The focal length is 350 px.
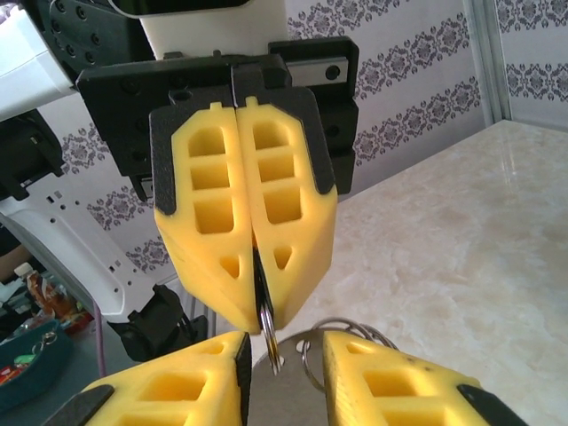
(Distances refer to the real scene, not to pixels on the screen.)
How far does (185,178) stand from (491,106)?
87.4cm

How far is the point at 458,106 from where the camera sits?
2.564 feet

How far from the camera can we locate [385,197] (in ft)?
2.30

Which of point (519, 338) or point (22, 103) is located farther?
point (519, 338)

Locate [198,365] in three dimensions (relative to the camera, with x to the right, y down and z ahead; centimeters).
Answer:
(-1.8, 3.1, 7.2)

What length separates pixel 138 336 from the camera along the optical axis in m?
0.45

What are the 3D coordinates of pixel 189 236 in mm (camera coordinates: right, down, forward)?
(-25, 5, 92)

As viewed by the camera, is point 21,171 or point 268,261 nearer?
point 268,261

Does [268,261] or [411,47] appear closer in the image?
[268,261]

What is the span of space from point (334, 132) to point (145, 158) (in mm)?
80

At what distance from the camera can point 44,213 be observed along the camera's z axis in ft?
1.24

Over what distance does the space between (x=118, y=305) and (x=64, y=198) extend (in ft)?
0.48

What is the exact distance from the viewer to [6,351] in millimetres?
718

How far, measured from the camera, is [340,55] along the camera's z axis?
13.7 centimetres

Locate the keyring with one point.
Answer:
(264, 321)

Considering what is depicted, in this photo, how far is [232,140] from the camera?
0.343 feet

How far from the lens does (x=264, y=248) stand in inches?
3.60

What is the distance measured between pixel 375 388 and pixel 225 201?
5.8cm
